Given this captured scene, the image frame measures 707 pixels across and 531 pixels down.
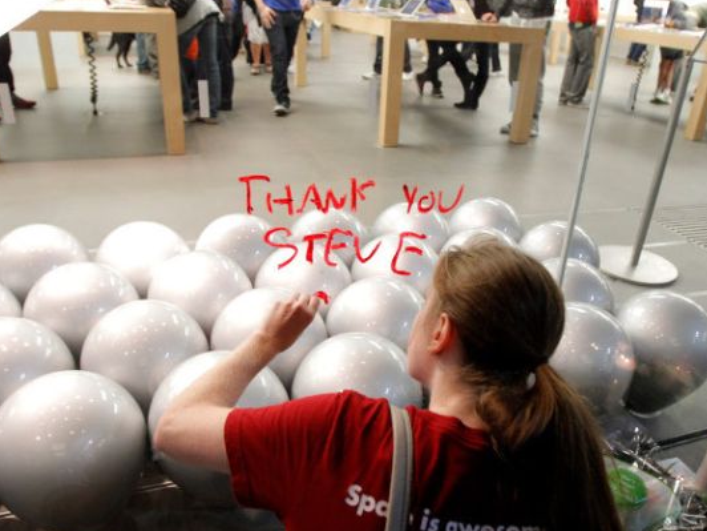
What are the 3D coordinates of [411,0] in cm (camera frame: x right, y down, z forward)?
(45, -207, 480)

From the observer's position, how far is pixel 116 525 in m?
1.40

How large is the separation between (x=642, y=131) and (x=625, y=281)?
3510 millimetres

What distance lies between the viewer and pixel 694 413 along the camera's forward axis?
1.87m

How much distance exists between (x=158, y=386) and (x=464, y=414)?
35.7 inches

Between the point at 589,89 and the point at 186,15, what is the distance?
18.2 feet

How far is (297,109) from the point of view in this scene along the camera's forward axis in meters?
5.60

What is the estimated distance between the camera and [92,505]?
125 centimetres

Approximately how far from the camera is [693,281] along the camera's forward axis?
2766mm

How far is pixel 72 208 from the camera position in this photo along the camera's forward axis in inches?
127

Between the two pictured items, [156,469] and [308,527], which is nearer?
[308,527]

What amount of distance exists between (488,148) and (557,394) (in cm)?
410

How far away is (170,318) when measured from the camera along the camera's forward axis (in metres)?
1.54

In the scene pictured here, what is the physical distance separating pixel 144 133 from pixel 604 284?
3695 mm

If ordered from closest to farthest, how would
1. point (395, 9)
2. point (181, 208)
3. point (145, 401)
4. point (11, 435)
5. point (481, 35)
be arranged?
point (11, 435)
point (145, 401)
point (181, 208)
point (481, 35)
point (395, 9)

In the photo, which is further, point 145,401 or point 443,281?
point 145,401

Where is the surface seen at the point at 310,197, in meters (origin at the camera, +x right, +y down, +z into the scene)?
(-0.23, -0.36, 3.32)

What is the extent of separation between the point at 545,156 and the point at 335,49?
6.79 metres

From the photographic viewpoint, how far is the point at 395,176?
155 inches

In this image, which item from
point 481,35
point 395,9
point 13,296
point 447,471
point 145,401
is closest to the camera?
point 447,471

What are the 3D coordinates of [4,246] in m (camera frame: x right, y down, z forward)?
(-1.08, -0.06, 1.95)

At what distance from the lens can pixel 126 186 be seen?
140 inches
